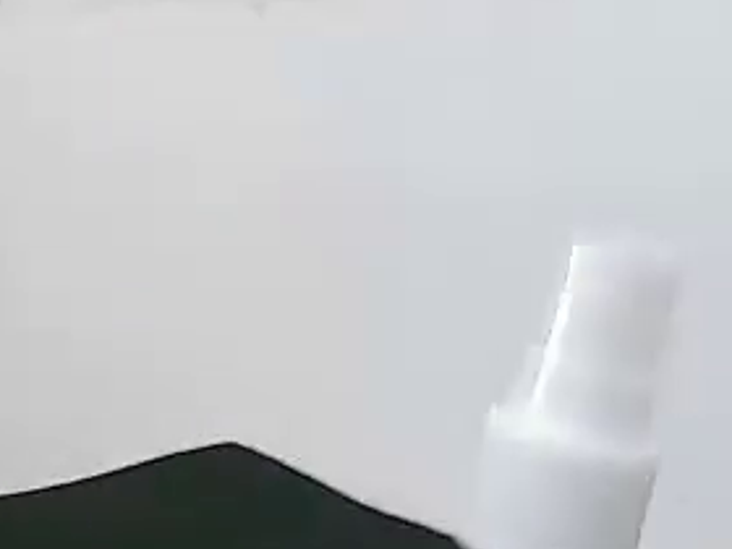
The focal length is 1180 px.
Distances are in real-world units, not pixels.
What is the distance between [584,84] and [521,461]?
302mm

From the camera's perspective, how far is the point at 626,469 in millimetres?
134

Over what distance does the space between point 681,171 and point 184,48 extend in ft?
0.776

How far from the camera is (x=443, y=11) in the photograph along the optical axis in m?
0.450

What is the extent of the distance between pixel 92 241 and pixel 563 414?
0.480 metres

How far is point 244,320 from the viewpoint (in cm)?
53.0

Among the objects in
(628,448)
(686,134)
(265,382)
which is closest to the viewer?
(628,448)

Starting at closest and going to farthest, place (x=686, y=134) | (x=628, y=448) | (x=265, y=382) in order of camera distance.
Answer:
(x=628, y=448)
(x=686, y=134)
(x=265, y=382)

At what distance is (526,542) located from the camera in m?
0.134

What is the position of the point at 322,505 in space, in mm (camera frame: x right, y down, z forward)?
(-17, 87, 443)

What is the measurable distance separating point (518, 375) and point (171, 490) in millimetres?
140

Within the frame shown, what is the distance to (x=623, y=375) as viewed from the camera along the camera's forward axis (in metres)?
0.134

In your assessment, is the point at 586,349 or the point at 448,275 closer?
the point at 586,349

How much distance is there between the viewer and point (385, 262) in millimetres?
478

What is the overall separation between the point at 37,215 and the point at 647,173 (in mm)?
331

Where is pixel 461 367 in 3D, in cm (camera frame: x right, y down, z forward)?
(3.7, 3.6, 45.7)

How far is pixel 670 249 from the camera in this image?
0.402 m

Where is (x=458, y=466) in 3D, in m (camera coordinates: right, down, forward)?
(0.036, 0.075, 0.457)

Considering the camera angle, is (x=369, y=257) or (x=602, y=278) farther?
(x=369, y=257)

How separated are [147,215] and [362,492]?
0.170 m

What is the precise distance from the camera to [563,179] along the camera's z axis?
1.396ft

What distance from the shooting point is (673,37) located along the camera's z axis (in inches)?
15.66
